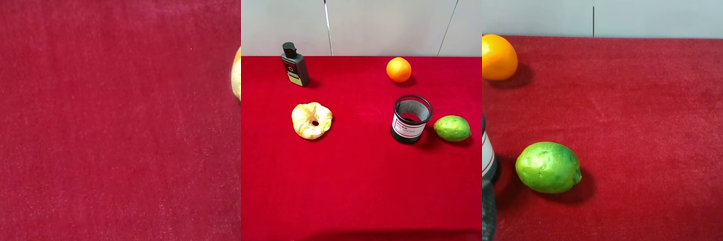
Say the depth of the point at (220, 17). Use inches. 20.0
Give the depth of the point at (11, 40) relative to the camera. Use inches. 19.5
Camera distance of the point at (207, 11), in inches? 20.2
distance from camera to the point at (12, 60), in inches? 19.0
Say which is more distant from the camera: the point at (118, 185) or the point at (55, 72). point at (55, 72)
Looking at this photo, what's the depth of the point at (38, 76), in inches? 18.5
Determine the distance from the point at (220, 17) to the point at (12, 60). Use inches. 8.4
